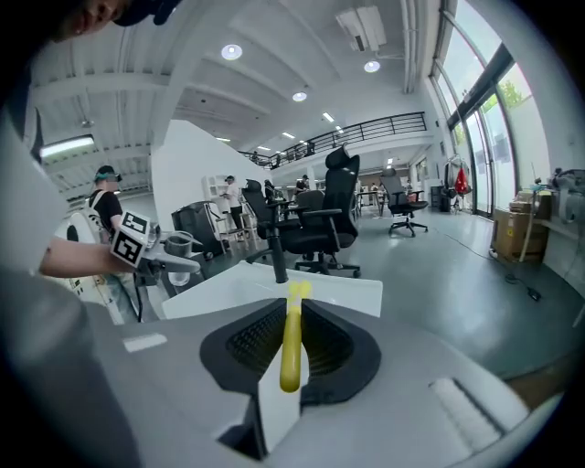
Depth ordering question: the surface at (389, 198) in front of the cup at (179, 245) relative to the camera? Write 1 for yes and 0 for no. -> 0
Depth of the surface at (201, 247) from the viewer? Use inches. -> ~12.4 inches
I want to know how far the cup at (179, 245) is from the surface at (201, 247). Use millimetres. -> ~63 millimetres
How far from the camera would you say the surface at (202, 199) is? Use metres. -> ~3.109 metres
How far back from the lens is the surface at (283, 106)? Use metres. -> ~5.179 metres
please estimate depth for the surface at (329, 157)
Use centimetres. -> ~115.8 centimetres
